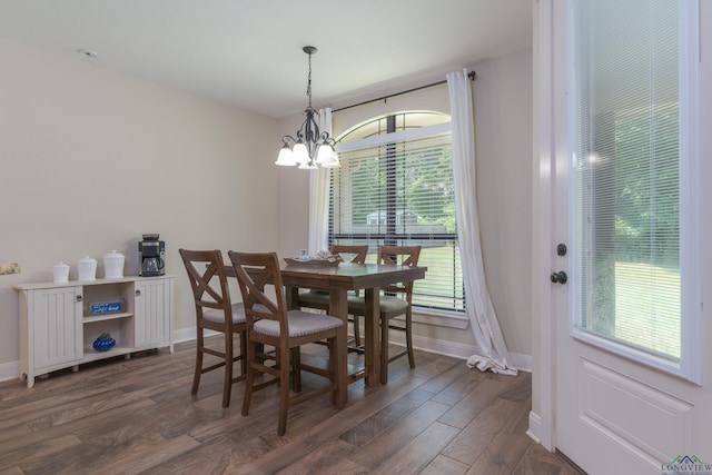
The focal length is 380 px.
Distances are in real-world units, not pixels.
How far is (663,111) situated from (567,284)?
2.72 ft

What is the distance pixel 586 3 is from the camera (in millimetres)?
1776

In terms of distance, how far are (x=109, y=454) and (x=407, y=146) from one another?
340cm

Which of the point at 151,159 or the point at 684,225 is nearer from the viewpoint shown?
the point at 684,225

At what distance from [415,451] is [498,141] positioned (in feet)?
8.46

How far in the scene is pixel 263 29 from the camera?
9.50ft

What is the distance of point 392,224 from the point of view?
409cm

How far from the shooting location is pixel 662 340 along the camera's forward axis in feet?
4.56

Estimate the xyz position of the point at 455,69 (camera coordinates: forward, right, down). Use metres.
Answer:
(3.59, 0.93, -1.58)

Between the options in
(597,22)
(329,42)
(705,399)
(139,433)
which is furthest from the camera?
(329,42)

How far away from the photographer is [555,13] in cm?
195

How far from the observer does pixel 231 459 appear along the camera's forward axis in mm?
1857

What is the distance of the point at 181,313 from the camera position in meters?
4.13

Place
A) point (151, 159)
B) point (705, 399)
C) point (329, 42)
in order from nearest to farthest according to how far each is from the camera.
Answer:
point (705, 399)
point (329, 42)
point (151, 159)

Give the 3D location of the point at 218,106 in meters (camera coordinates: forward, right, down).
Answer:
(4.47, -1.61, -1.53)

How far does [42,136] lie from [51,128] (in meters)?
0.10

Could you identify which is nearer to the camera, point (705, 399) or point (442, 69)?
point (705, 399)

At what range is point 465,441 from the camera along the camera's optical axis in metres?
2.06

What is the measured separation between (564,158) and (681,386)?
1062 millimetres

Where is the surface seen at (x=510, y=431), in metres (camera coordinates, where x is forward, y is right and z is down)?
(2.15, 0.87, 1.09)

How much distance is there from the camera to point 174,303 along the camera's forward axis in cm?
409

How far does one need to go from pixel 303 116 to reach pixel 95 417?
3774mm

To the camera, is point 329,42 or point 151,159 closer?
point 329,42
